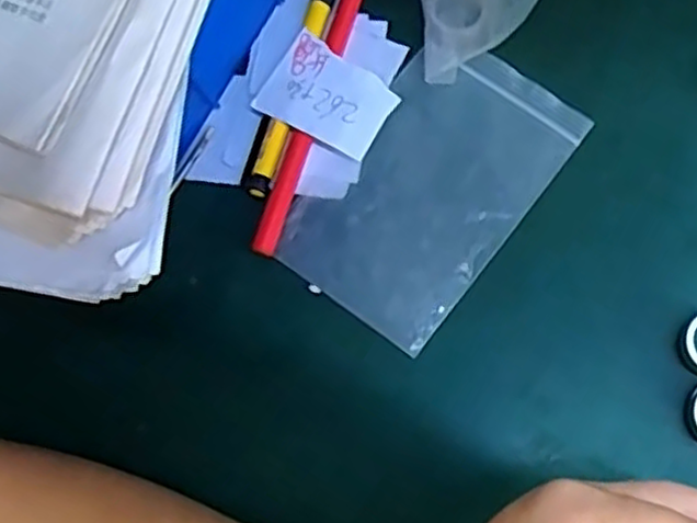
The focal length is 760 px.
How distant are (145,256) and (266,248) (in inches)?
3.82

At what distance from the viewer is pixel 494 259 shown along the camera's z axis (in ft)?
0.993

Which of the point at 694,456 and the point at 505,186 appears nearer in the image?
the point at 694,456

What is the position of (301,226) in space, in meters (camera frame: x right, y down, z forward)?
(-0.017, -0.014, 0.320)

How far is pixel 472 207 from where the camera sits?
1.015ft

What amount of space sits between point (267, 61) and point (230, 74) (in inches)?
0.66

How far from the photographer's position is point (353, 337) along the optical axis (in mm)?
306

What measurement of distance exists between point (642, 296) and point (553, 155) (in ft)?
0.230

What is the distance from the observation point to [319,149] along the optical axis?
0.328 m

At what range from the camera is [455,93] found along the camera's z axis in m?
0.324

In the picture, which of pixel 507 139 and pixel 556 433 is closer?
pixel 556 433

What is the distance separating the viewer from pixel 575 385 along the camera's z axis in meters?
0.285

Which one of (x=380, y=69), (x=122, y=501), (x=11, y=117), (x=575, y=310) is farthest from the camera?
(x=380, y=69)

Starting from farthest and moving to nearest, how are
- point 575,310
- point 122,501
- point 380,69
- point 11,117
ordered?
point 380,69, point 575,310, point 122,501, point 11,117

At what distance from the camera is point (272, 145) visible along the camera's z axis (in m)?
0.328

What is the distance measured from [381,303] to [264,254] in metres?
0.052

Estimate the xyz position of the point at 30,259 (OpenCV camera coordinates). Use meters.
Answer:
(-0.087, 0.000, 0.234)

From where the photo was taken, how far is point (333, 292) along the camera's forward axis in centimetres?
31.0

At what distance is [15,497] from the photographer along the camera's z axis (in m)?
0.247

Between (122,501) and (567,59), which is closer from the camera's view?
(122,501)

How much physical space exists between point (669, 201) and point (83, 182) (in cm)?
21.6

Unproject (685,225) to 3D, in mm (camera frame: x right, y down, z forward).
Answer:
(139, -15, 293)

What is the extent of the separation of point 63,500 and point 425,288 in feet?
0.470
